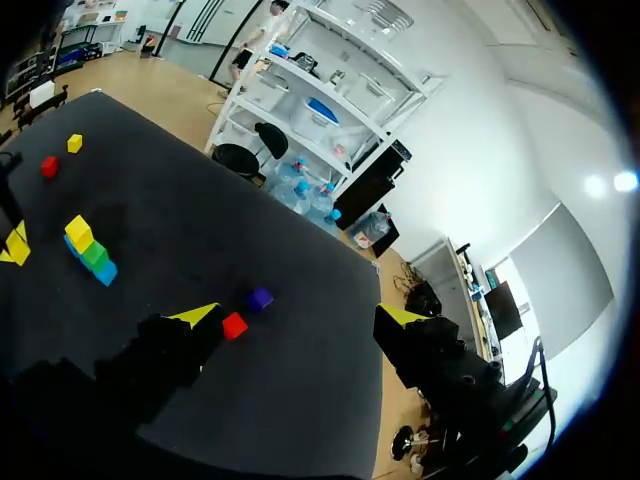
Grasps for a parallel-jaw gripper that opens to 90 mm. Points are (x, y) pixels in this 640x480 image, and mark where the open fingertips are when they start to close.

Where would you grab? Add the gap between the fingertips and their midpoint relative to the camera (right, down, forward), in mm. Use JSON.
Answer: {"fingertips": [[248, 289], [266, 314]], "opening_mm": 52, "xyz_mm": [-82, 118, 339]}

